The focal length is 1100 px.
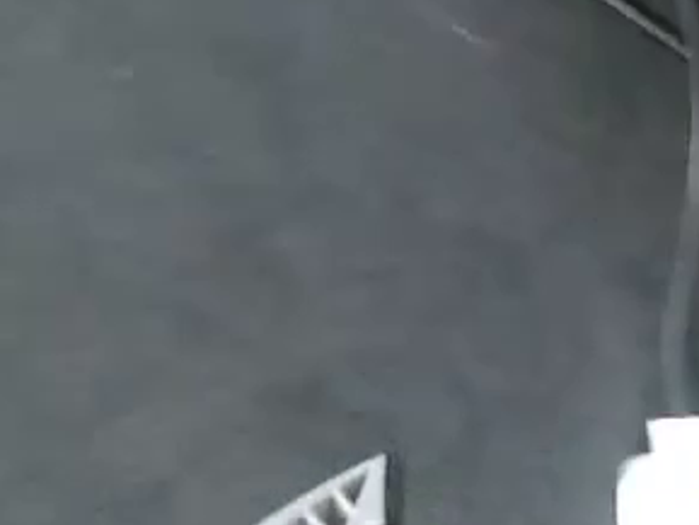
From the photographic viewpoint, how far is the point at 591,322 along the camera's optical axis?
21.4cm

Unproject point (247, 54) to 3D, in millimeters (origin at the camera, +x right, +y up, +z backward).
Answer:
(-20, 42, -226)

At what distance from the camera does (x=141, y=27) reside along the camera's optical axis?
231 mm

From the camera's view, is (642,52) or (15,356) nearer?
(642,52)

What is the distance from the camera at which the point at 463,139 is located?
21.7 centimetres

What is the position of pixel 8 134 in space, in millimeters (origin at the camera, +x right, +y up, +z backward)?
(-71, 26, -240)

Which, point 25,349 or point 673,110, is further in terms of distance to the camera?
point 25,349

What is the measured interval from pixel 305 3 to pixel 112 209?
0.192ft

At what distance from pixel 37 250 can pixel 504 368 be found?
102 millimetres

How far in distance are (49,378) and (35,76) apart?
6.3cm

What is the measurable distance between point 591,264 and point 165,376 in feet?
0.302

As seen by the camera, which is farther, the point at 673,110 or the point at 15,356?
the point at 15,356

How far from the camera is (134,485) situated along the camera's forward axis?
0.239 metres

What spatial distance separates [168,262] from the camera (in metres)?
0.234

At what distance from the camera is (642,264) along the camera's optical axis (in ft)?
0.691

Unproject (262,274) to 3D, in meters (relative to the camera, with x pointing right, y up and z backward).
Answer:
(-0.018, -0.003, -0.229)

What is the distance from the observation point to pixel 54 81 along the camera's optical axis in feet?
0.776

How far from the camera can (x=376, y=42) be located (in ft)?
0.722

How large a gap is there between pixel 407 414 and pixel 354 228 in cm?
4.0

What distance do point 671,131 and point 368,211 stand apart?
0.062 m

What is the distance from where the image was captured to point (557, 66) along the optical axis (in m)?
0.212
